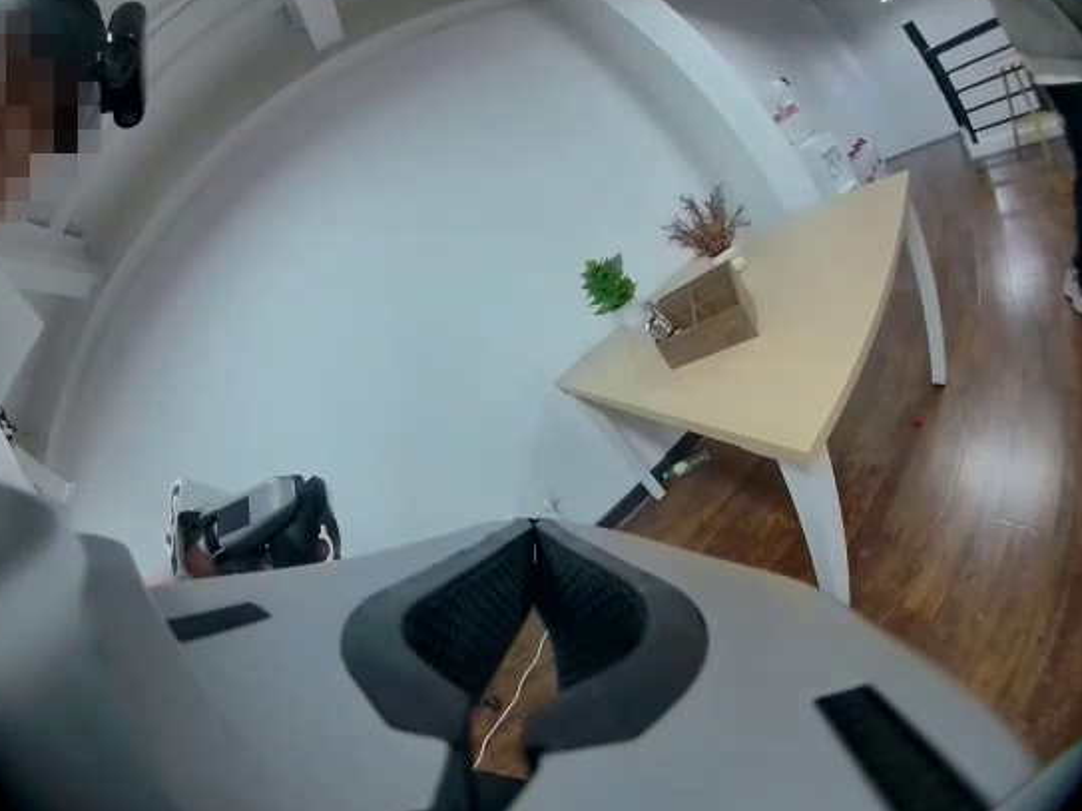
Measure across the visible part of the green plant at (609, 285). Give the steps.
Physical span ≈ 18.3 cm
Opposite edges: (600, 260), (618, 308)
Span in pixels = sqrt((618 - 600)^2 + (308 - 260)^2) = 51 px
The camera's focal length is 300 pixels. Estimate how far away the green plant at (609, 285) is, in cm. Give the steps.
Depth = focal length * physical span / span in pixels = 300 * 18.3 / 51 = 107.6 cm
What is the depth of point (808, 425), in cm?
27.3
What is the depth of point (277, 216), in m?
0.963
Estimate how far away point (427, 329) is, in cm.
113.1
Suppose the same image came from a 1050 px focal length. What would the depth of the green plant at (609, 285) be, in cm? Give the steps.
Depth = focal length * physical span / span in pixels = 1050 * 18.3 / 51 = 376.8 cm
